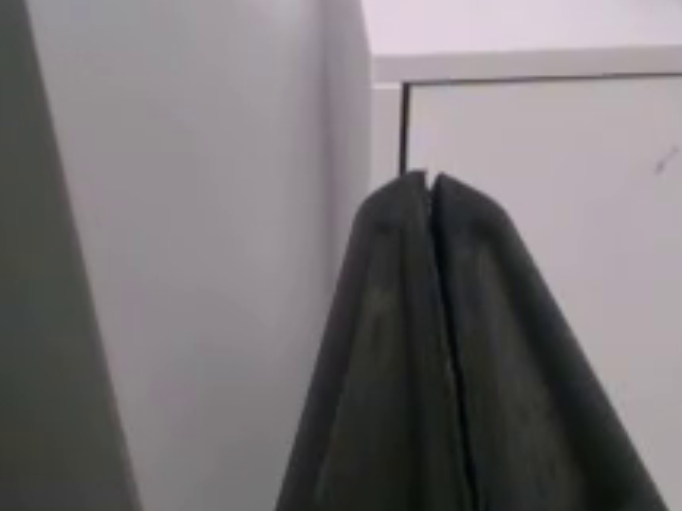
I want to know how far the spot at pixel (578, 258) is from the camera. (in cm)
38.1

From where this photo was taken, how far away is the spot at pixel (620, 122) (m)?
0.348

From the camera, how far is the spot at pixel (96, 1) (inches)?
23.5

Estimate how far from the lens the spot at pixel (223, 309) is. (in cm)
73.1

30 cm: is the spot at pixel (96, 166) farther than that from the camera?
Yes

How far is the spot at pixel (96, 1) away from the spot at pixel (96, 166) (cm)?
11.1

